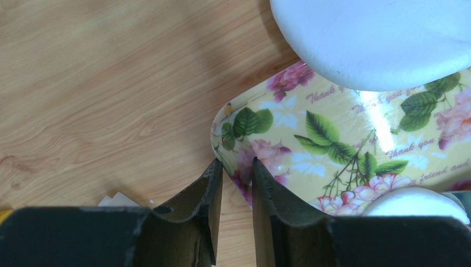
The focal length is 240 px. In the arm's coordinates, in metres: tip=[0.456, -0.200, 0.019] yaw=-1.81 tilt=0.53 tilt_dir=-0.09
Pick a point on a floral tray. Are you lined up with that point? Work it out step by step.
Floral tray: at (347, 144)
Going straight down, the gripper lands at: (237, 164)
Gap right in the image ~ 0.064 m
Gap up in the image ~ 0.016 m
Image right, in the arm's axes = (cos(yaw), sin(yaw)) = (cos(-1.81), sin(-1.81)) = (-0.237, -0.972)
Image up, in the arm's axes = (-sin(yaw), cos(yaw)) = (0.972, -0.237)
Move = gap right * image right + gap up * image up = 0.064 * (-0.237, -0.972) + 0.016 * (0.972, -0.237) = (0.000, -0.066) m
New position = tip + move = (0.456, -0.200) + (0.000, -0.066) = (0.456, -0.266) m
Length of the move = sqrt(0.000**2 + (-0.066)**2) = 0.066 m
Lined up (within 0.02 m)? 0.066 >= 0.02, so no
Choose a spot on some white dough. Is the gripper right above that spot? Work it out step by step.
White dough: at (380, 44)
Going straight down, the gripper lands at: (237, 164)
Gap right in the image ~ 0.058 m
Gap up in the image ~ 0.071 m
Image right, in the arm's axes = (cos(yaw), sin(yaw)) = (cos(-1.81), sin(-1.81)) = (-0.237, -0.972)
Image up, in the arm's axes = (-sin(yaw), cos(yaw)) = (0.972, -0.237)
Move = gap right * image right + gap up * image up = 0.058 * (-0.237, -0.972) + 0.071 * (0.972, -0.237) = (0.055, -0.073) m
New position = tip + move = (0.456, -0.200) + (0.055, -0.073) = (0.511, -0.273) m
Length of the move = sqrt(0.055**2 + (-0.073)**2) = 0.091 m
Lined up (within 0.02 m)? 0.091 >= 0.02, so no
